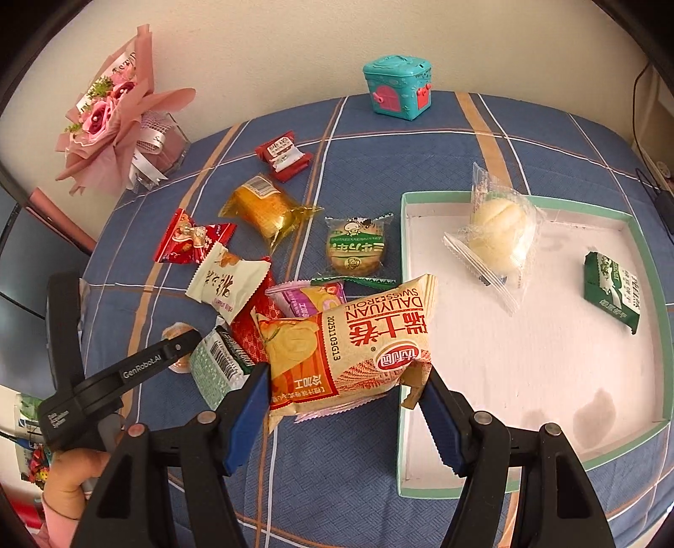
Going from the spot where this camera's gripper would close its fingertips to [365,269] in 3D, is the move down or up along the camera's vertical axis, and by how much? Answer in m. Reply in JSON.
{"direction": "up", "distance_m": 0.058}

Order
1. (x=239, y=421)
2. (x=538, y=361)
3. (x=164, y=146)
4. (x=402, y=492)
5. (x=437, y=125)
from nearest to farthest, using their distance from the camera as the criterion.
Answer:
(x=239, y=421) → (x=402, y=492) → (x=538, y=361) → (x=437, y=125) → (x=164, y=146)

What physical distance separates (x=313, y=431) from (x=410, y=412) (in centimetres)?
7.5

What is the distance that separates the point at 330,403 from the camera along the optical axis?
0.355 ft

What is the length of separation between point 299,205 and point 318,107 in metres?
0.264

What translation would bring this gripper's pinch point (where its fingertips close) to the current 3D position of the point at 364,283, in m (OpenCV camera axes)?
(0.017, -0.047, 0.075)

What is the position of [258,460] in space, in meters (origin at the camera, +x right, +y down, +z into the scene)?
(-0.069, 0.136, 0.177)

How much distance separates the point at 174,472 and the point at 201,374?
5.22 inches

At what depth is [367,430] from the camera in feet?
0.561

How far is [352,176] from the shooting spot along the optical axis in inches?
10.50

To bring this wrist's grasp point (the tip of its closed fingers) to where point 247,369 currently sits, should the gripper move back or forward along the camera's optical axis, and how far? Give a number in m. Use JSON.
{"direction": "forward", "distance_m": 0.057}

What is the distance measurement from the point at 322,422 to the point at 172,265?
277 millimetres

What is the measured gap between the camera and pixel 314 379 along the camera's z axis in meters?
0.105

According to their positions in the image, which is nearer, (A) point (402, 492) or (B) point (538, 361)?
(A) point (402, 492)

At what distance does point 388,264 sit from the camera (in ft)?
0.712

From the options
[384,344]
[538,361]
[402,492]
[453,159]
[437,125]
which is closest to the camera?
[384,344]

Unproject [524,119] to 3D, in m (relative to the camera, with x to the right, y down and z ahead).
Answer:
(0.285, -0.276, 0.254)

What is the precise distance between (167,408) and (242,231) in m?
0.219

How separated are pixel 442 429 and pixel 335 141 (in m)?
0.342

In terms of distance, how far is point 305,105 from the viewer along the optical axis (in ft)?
1.253

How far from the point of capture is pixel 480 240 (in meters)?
0.162

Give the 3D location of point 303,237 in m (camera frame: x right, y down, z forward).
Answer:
(-0.038, -0.060, 0.252)

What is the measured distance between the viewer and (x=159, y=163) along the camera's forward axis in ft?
1.254

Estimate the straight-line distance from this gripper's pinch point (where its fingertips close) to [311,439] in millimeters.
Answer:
90

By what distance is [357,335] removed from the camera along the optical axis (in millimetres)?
107

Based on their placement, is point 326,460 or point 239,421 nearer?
point 239,421

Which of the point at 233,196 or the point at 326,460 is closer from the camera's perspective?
the point at 326,460
